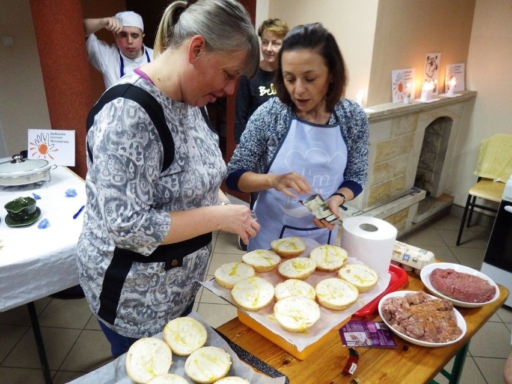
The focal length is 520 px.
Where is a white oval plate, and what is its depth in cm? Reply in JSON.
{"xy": [416, 341], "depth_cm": 122.1}
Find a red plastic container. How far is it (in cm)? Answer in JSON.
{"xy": [391, 288], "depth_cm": 143.4}
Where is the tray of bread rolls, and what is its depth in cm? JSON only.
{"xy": [291, 280], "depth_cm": 125.3}
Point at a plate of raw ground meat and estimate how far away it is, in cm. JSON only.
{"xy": [422, 318], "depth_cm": 126.8}
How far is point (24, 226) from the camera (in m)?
1.758
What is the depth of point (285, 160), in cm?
153.8
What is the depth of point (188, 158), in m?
1.163
